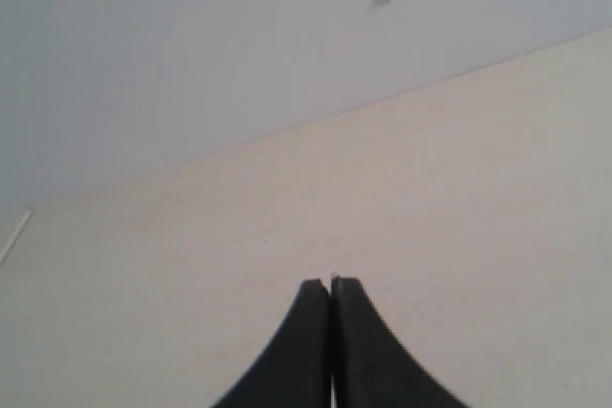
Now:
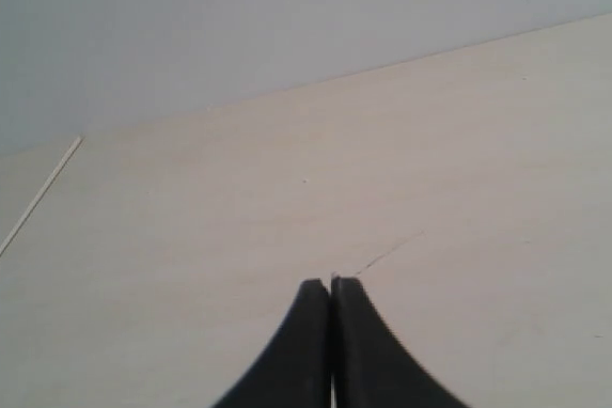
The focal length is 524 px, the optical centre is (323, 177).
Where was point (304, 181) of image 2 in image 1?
[262, 239]
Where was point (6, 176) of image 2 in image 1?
out of view
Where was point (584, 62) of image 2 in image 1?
[523, 99]
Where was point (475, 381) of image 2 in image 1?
out of view
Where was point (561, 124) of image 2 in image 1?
[506, 163]
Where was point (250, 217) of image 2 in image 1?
[208, 282]
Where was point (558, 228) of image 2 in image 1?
[513, 270]
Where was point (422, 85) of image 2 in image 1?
[372, 131]
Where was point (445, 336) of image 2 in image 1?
hidden
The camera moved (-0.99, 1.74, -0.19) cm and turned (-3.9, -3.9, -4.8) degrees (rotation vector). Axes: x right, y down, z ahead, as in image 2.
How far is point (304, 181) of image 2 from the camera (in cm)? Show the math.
Match in image 1: (262, 239)
Lens distortion: small
Corrected for the turn = (262, 239) rotated by (3.9, 3.9, 4.8) degrees = (295, 199)
Shift in y = 199 - 181 = 18 px
Pixels from centre = 199 - 177 = 22 px
Depth = (focal length * move down - pixels from centre * move ahead) / shift = (524 * 1.74 - 22 * (-0.19)) / 18 = (911.76 - (-4.18)) / 18 = 915.94 / 18 = 50.9 cm
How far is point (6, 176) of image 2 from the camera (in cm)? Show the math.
Match in image 1: out of view, so can't triangulate
Estimated depth ~ 68.0 cm
